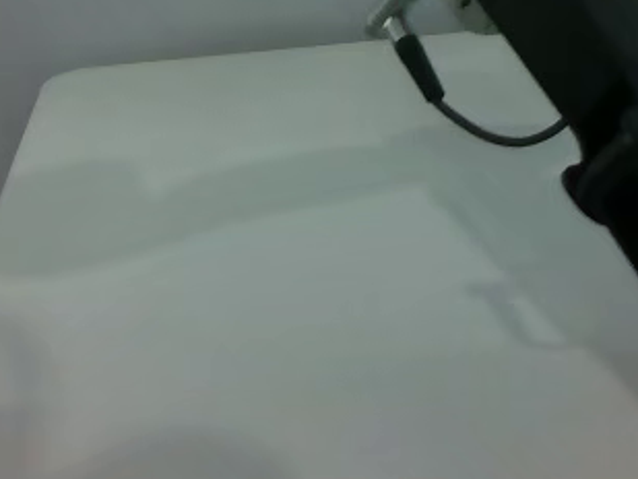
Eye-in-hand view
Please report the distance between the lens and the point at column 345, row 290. 504 mm
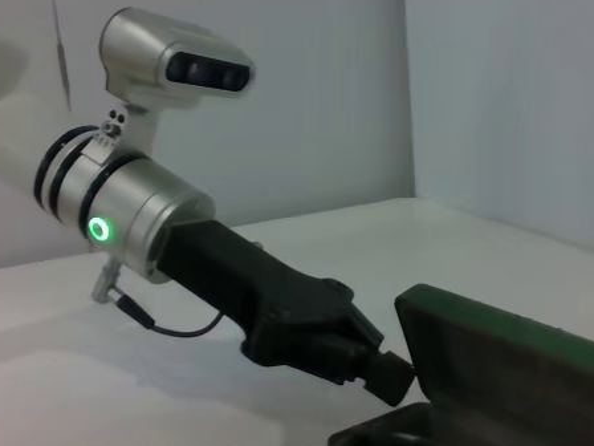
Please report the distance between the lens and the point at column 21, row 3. 721 mm
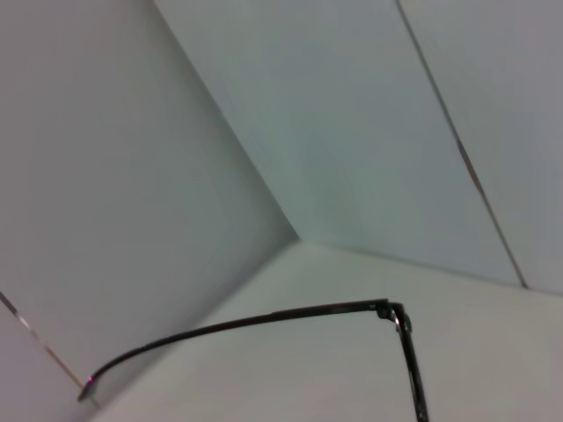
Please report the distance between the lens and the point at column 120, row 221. 697 mm
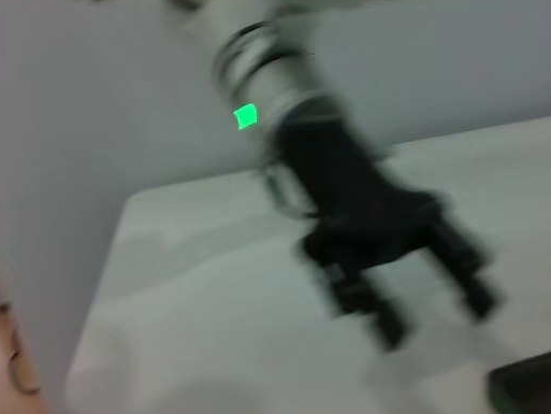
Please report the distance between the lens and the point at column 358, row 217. 334 mm
